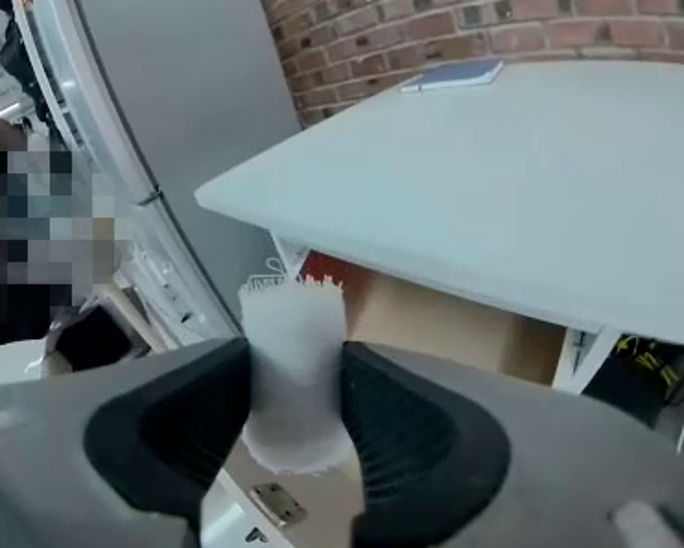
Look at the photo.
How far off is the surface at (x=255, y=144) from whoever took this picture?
Approximately 68.0 centimeters.
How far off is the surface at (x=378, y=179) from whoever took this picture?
Approximately 18.1 centimeters.
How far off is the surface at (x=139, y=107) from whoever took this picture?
Approximately 41.4 centimeters.
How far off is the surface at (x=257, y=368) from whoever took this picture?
Approximately 10.9 centimeters.
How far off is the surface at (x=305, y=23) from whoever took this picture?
Approximately 58.4 centimeters.
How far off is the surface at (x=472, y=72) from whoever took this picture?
Approximately 35.9 centimeters.
